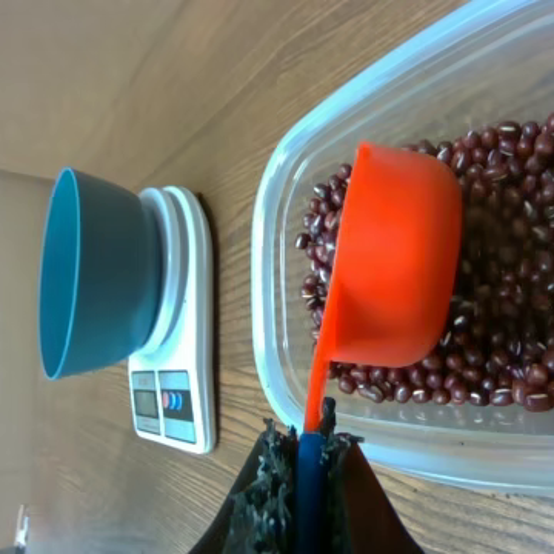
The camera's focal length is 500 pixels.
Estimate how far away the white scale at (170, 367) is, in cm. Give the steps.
Physical span: about 21.1 cm
Edges: (167, 186), (172, 446)
Span in pixels = sqrt((172 - 167)^2 + (446 - 186)^2) = 260 px
Distance = focal length * physical span / span in pixels = 500 * 21.1 / 260 = 40.6 cm
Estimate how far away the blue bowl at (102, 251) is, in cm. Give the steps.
Physical span: about 13.8 cm
Edges: (94, 368), (106, 182)
Span in pixels = sqrt((106 - 94)^2 + (368 - 182)^2) = 186 px
Distance = focal length * physical span / span in pixels = 500 * 13.8 / 186 = 37.1 cm
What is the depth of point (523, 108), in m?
0.15
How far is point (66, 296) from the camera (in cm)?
46.0
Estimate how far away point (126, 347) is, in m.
0.38
